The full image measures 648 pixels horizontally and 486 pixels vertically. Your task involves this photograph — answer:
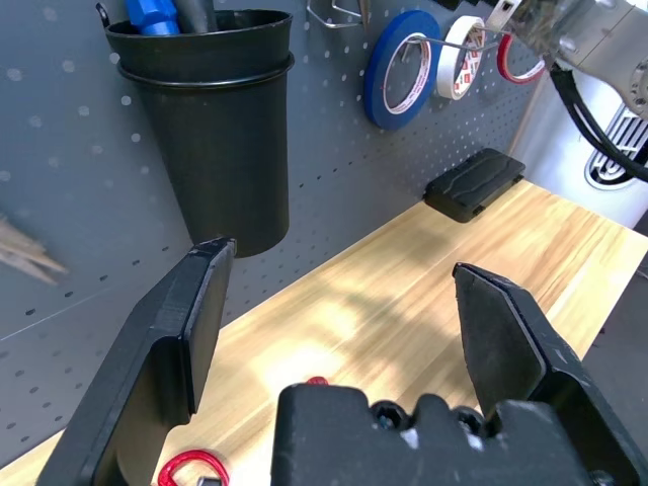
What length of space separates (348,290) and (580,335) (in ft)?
0.86

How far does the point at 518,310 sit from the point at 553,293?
1.482ft

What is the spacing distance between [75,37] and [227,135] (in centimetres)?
11.0

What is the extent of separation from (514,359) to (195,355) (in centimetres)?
6.9

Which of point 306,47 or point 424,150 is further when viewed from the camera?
point 424,150

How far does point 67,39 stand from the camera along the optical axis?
0.21m

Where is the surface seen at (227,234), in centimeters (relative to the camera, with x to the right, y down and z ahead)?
(-5.1, -0.8, 21.7)

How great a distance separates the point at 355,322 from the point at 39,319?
295 mm

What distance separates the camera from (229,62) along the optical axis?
0.546 ft

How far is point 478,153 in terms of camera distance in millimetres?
662

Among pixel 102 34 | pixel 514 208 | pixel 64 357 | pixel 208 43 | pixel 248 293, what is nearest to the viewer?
pixel 208 43

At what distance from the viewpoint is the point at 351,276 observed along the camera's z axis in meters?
0.50

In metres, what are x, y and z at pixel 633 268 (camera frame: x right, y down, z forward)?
(0.407, 0.026, 0.505)

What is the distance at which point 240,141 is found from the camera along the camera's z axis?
0.19m

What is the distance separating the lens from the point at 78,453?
2.26 inches

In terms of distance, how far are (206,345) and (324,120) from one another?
1.033ft

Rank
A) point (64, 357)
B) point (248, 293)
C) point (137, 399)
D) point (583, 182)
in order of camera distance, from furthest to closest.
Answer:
point (583, 182) > point (248, 293) > point (64, 357) > point (137, 399)

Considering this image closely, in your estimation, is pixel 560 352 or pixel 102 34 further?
pixel 102 34

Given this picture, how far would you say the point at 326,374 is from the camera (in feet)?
1.31

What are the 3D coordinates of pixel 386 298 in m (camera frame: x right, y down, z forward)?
(0.078, 0.059, 0.473)

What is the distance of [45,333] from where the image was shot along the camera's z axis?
0.28 m

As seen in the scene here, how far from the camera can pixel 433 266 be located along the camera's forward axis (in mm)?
509
